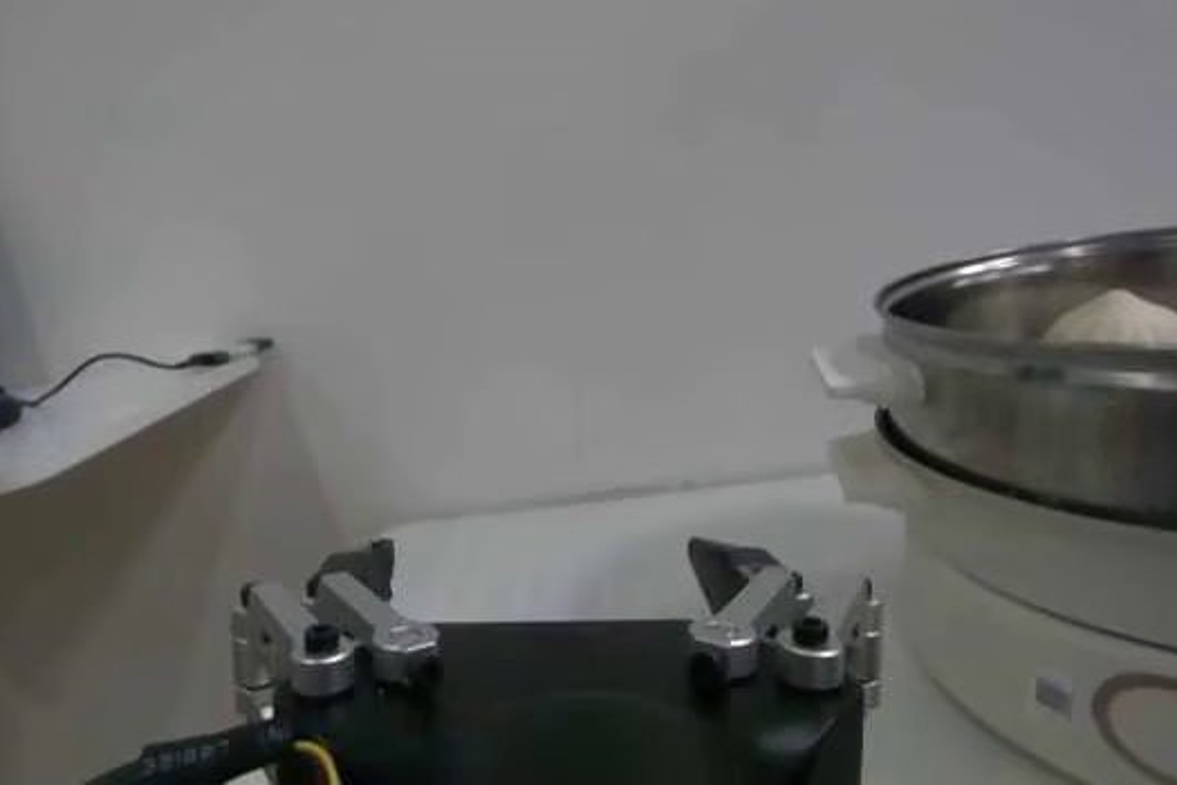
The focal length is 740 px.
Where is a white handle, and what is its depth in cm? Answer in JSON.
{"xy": [864, 373], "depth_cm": 37.8}
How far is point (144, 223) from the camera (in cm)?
73.9
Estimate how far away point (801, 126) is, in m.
0.65
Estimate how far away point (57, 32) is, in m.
0.70
